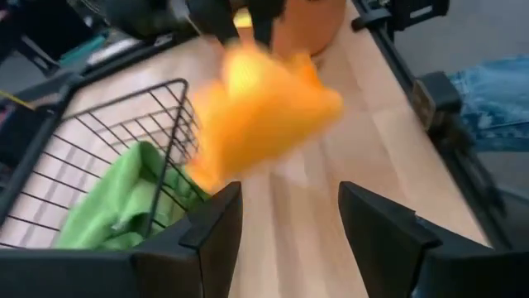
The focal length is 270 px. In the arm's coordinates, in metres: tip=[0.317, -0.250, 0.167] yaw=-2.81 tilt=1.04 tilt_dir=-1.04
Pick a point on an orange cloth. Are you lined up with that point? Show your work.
Orange cloth: pixel (270, 106)
Spot straight below the gripper: (342, 287)
Offset right in the image ≈ -0.015 m
Offset up in the image ≈ 0.082 m
Image right, in the arm's axes = (cos(yaw), sin(yaw)) = (cos(-2.81), sin(-2.81)) = (-0.946, -0.326)
Image up, in the arm's axes = (-sin(yaw), cos(yaw)) = (0.326, -0.946)
Move = offset right × image right + offset up × image up = -0.015 × (-0.946, -0.326) + 0.082 × (0.326, -0.946) = (0.041, -0.073) m
Target = tip + move = (0.317, -0.250) + (0.041, -0.073) = (0.358, -0.323) m
Distance to move = √(0.041² + (-0.073)²) = 0.084 m
Lined up (within 0.02 m)? 0.084 ≥ 0.02, so no
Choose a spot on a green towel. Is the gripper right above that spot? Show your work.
Green towel: pixel (107, 219)
Spot straight below the gripper: (342, 287)
Offset right in the image ≈ -0.219 m
Offset up in the image ≈ 0.061 m
Image right, in the arm's axes = (cos(yaw), sin(yaw)) = (cos(-2.81), sin(-2.81)) = (-0.946, -0.326)
Image up, in the arm's axes = (-sin(yaw), cos(yaw)) = (0.326, -0.946)
Move = offset right × image right + offset up × image up = -0.219 × (-0.946, -0.326) + 0.061 × (0.326, -0.946) = (0.227, 0.014) m
Target = tip + move = (0.317, -0.250) + (0.227, 0.014) = (0.544, -0.236) m
Distance to move = √(0.227² + 0.014²) = 0.227 m
Lined up (within 0.02 m)? 0.227 ≥ 0.02, so no
